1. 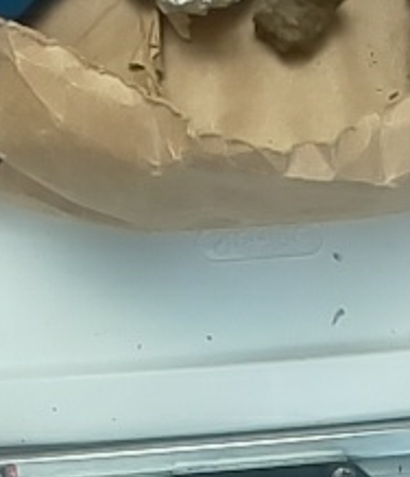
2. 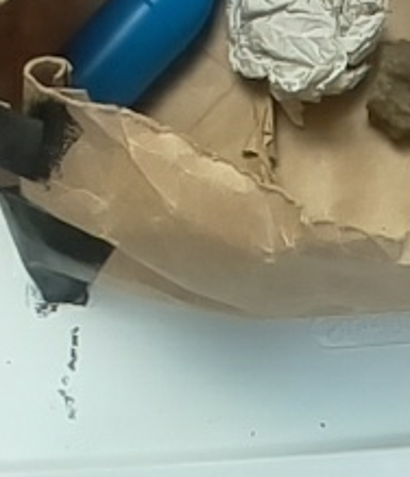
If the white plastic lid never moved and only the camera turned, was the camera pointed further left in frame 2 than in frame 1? Yes.
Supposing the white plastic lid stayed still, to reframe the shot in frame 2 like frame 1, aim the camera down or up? Down.
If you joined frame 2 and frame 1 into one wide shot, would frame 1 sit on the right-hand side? Yes.
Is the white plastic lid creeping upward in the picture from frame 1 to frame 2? No.
